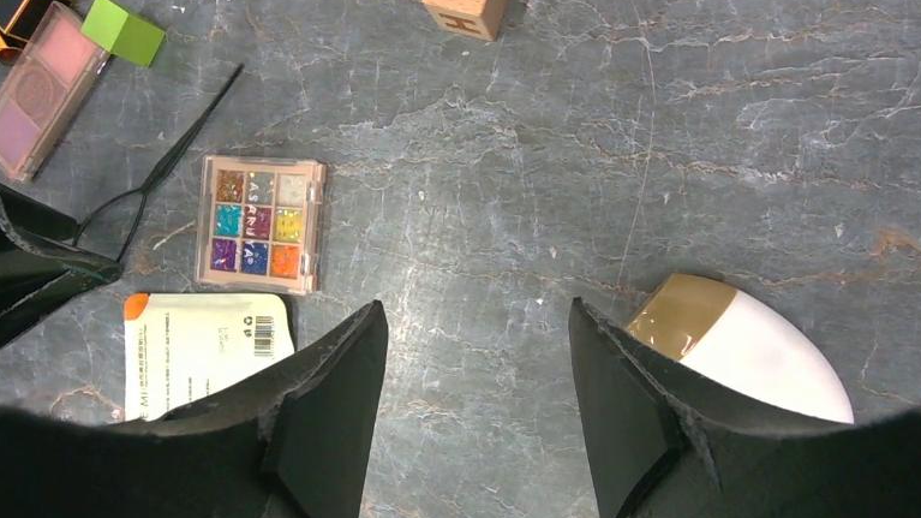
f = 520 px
<question>Compared with the jaws, is the pink palette seen at (x=34, y=106) on the left or the right? Tell me briefly.</question>
<answer>Pretty sure it's left.</answer>
<question>Work out how far left or right the multicolour palette seen at (x=261, y=192) is from the claw. In inches, please. Tell me briefly.</question>
<answer>Close to 4.7 inches to the left.</answer>
<question>Please tell me the depth of the multicolour palette seen at (x=261, y=192) as seen from the camera. In inches, please. Tell me briefly.</question>
<answer>11.1 inches or so.</answer>
<question>How far does the TCP still need to travel forward to reach the level of the pink palette seen at (x=34, y=106)? In inches, please. Tell me briefly.</question>
<answer>7.4 inches ahead.</answer>
